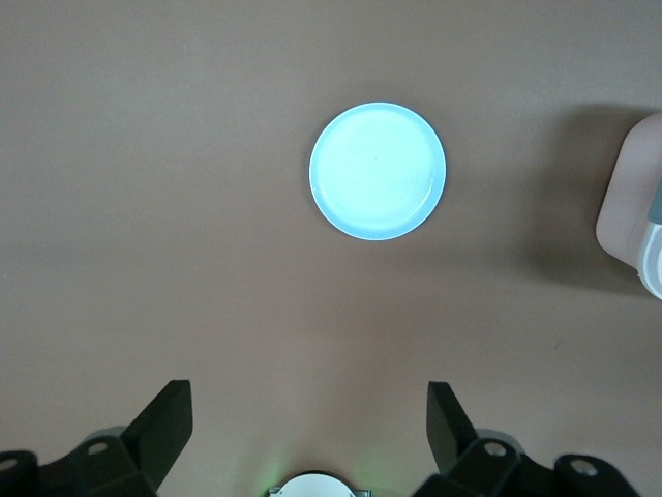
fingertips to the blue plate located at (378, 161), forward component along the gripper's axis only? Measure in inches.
About 15.9in
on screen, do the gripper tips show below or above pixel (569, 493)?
Above
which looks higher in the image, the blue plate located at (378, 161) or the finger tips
The blue plate located at (378, 161)
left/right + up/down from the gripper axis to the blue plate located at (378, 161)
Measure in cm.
Right 7.0cm, then up 15.4cm
